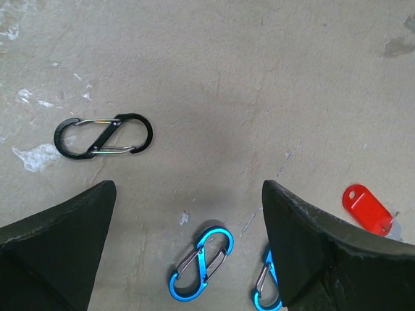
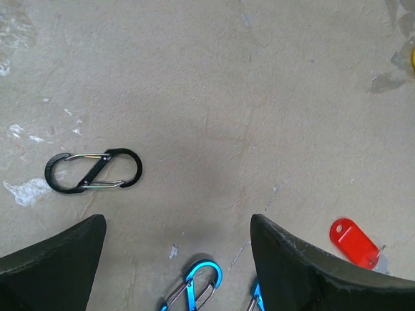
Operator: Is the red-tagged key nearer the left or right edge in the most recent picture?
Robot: right
